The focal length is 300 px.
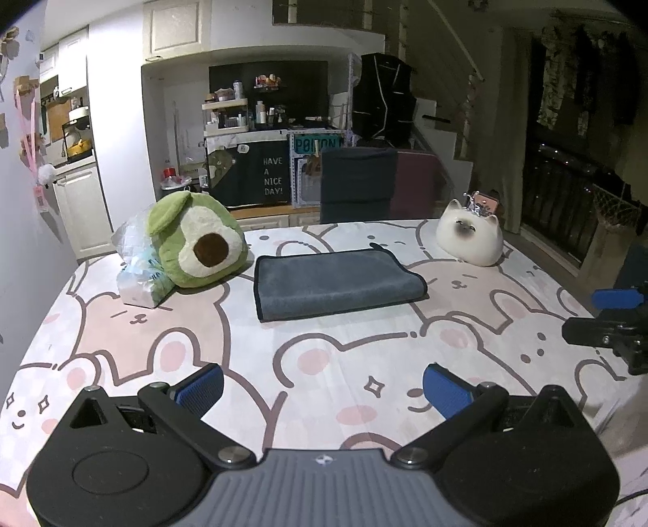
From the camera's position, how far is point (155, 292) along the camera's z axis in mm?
488

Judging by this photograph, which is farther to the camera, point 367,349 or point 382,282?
point 382,282

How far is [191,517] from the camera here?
39 millimetres

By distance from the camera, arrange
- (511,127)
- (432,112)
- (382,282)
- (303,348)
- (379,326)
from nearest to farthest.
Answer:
(303,348) → (379,326) → (382,282) → (432,112) → (511,127)

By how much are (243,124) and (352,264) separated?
1.845 meters

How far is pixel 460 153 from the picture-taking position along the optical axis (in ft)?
7.255

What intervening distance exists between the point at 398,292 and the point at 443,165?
2221 mm

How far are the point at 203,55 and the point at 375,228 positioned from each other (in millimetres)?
1883

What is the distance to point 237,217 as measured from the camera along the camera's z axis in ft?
7.134

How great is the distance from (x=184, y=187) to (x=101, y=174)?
2.280ft

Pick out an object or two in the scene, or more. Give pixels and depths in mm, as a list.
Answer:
- white cat figurine [470,239]: 621 mm
- plastic bag [138,276]: 465 mm
- grey towel [336,282]: 554 mm
- table [324,349]: 438 mm
- dark chair [359,183]: 1349 mm
- green avocado plush [199,243]: 517 mm

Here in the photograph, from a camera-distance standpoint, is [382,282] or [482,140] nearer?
[382,282]

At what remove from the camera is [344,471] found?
0.181ft

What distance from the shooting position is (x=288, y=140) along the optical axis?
1971mm

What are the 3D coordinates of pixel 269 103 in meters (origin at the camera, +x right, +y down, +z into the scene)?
(-0.397, -1.426, 1.889)

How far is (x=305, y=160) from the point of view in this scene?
2.048 m

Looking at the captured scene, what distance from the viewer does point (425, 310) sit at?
51.3cm

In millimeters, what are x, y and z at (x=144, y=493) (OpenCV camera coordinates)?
(-34, 38, 41)
